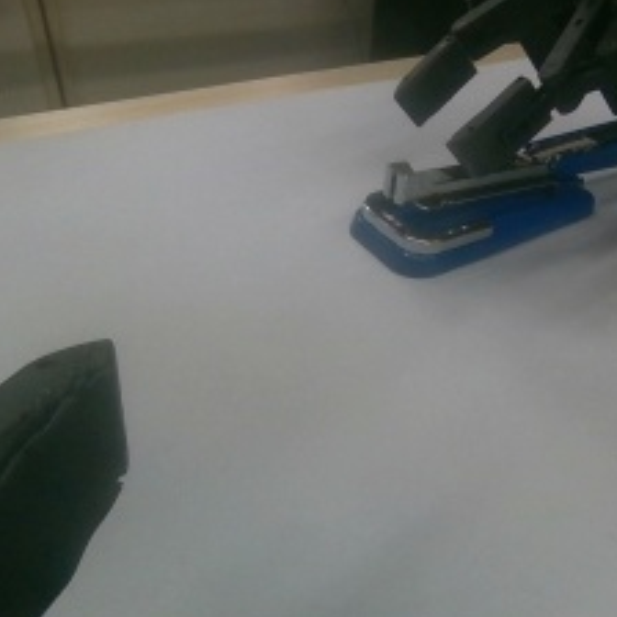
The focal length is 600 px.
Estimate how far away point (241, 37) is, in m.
1.52
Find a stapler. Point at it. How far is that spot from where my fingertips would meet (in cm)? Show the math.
Where the fingertips would meet: at (390, 359), depth ≈ 11.2 cm
Stapler: at (455, 213), depth ≈ 28.1 cm
Forward = object depth − fingertip depth = 28.1 − 11.2 = 16.9 cm
Right of the fingertips ≈ 4.7 cm
Down from the fingertips ≈ -5.9 cm
Straight-line distance = √(forward² + right² + down²) = √(16.9² + 4.7² + (-5.9)²) = 18.5 cm
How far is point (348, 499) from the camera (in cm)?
17.9
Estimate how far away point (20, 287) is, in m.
0.25
